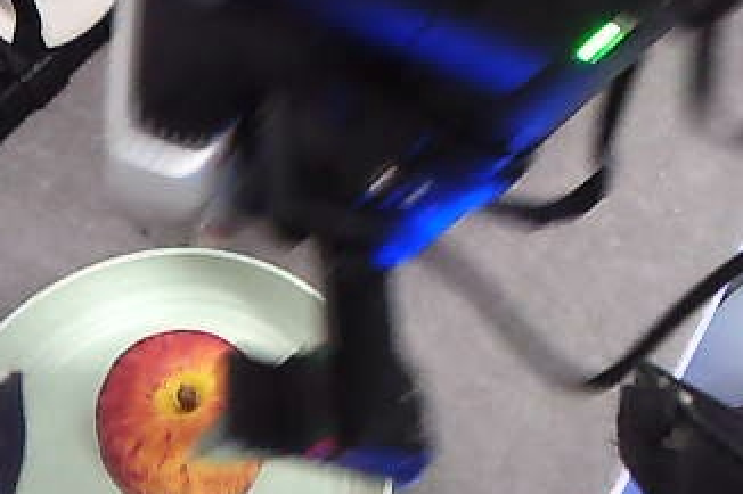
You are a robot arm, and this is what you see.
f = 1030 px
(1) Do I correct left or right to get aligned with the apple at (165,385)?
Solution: Left, no doubt.
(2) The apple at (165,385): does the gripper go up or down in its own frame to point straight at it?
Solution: Move down.
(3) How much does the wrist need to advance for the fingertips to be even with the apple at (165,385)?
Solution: About 0.243 m.
